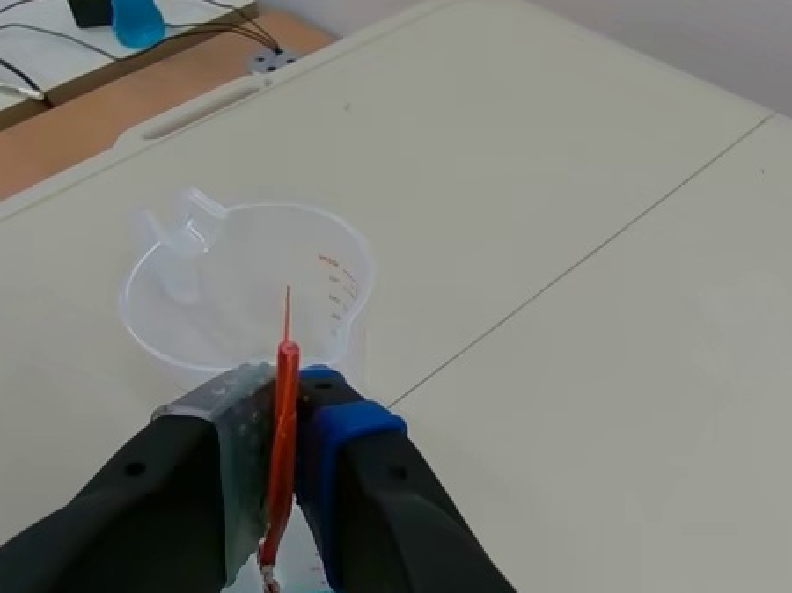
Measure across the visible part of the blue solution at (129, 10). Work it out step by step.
Real size ≈ 5.9 cm
Edge pixels: (113, 12), (157, 7)
Apparent size = √((157 - 113)² + (12 - 7)²) = 44 px
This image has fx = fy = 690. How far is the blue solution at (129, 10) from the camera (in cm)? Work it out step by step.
Distance from the camera = focal length · real size / apparent size = 690 · 5.9 / 44 = 92.5 cm
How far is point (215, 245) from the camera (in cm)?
29.2
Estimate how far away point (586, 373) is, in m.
0.34
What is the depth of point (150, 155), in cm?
44.7
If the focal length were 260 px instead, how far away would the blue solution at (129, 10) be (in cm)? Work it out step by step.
Distance from the camera = focal length · real size / apparent size = 260 · 5.9 / 44 = 34.9 cm
